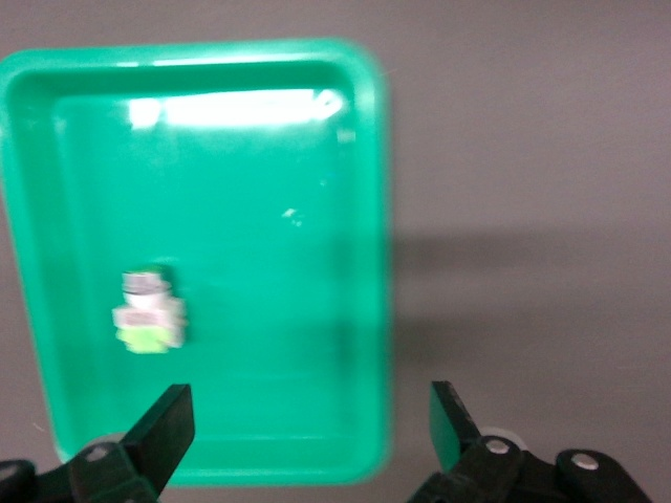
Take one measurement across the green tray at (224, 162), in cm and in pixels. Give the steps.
Actual size ≈ 27.2 cm
Opposite edges: (20, 269), (387, 260)
Apparent size = √((387 - 20)² + (269 - 260)²) = 367 px
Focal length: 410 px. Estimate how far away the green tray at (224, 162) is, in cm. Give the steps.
Depth = focal length · actual size / apparent size = 410 · 27.2 / 367 = 30.4 cm
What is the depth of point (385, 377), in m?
0.32
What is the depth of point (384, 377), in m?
0.32
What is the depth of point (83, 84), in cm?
28.7
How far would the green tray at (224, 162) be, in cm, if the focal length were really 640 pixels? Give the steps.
Depth = focal length · actual size / apparent size = 640 · 27.2 / 367 = 47.4 cm
